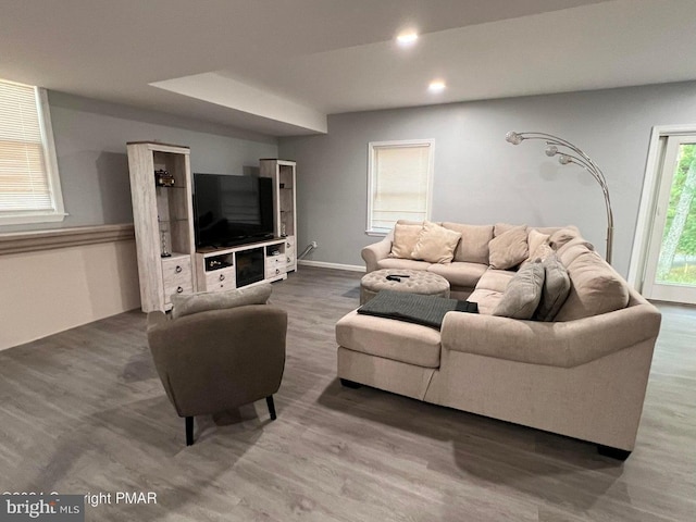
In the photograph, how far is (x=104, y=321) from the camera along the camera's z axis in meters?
3.52

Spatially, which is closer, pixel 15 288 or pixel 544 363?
pixel 544 363

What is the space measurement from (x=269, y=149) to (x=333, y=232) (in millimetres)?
1776

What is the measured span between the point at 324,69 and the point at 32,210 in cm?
294

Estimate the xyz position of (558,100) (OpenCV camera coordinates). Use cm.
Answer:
(256, -195, 421)

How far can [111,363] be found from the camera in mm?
2672

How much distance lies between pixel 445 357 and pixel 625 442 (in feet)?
3.00

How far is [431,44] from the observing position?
272 centimetres

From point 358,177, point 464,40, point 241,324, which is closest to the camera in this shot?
point 241,324

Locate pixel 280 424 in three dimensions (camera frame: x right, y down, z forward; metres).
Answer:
(-0.39, 0.94, 1.99)

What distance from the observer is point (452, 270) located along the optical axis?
150 inches

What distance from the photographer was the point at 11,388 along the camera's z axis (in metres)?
2.33

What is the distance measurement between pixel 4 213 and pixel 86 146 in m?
0.93

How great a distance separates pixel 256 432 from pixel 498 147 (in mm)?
4386

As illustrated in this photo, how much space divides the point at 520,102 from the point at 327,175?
292 cm

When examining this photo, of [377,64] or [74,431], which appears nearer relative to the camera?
[74,431]

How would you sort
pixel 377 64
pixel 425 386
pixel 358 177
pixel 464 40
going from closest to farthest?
1. pixel 425 386
2. pixel 464 40
3. pixel 377 64
4. pixel 358 177

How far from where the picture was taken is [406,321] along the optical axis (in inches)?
87.2

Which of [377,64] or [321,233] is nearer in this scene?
[377,64]

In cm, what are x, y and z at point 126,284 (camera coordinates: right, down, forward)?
(-241, 26, 378)

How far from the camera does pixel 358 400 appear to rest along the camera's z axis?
7.33 ft

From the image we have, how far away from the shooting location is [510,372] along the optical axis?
1837 millimetres

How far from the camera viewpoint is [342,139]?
18.1 ft
